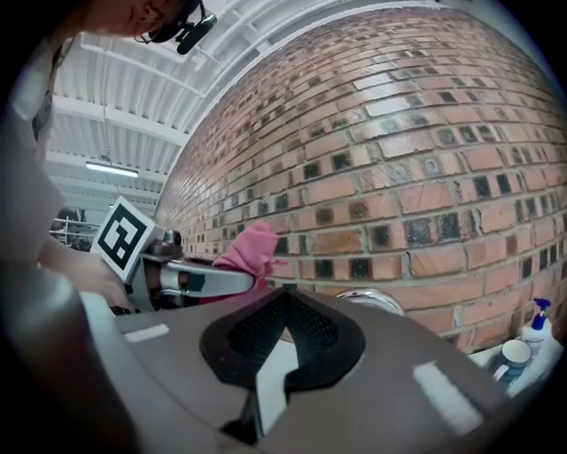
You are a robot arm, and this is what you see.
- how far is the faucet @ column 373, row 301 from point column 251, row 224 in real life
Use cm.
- 38.7 cm
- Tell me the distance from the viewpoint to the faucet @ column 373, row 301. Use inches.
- 6.1 in
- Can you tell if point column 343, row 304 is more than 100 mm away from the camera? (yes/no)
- no
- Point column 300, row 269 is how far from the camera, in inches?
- 12.7 in
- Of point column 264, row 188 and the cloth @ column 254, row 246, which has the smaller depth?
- the cloth @ column 254, row 246
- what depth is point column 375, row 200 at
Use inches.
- 9.3 in
